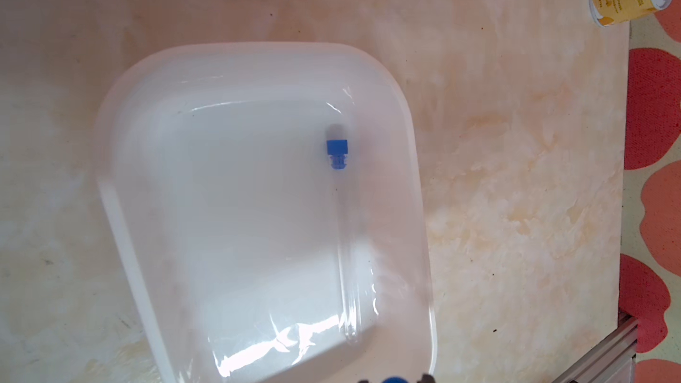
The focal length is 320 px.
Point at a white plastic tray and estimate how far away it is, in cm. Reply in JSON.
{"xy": [217, 117], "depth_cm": 20.5}
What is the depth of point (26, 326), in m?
0.173
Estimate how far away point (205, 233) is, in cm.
21.0
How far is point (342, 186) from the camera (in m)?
0.255
